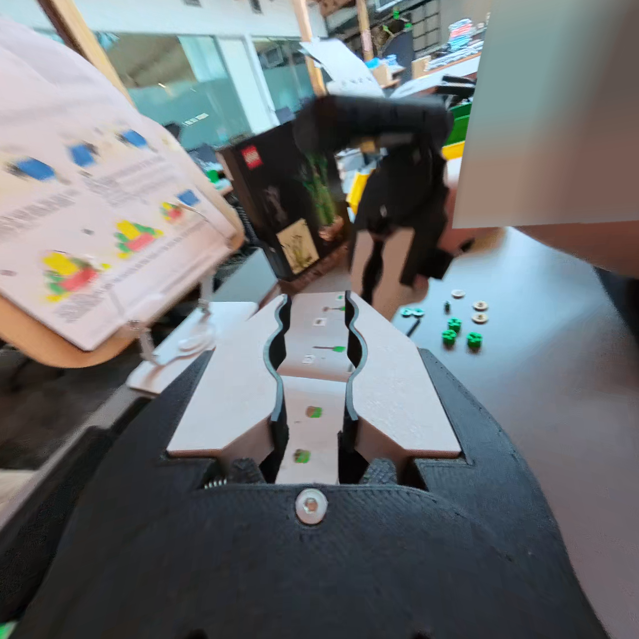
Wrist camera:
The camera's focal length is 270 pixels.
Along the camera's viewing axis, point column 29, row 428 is 1.7 m out.
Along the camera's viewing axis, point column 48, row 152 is 0.3 m out.
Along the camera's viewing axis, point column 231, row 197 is 2.1 m out.
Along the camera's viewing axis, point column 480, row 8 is 4.5 m out.
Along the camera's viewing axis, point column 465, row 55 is 2.9 m out.
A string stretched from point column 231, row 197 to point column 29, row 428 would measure 2.0 m.
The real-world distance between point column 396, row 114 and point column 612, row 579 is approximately 0.3 m.
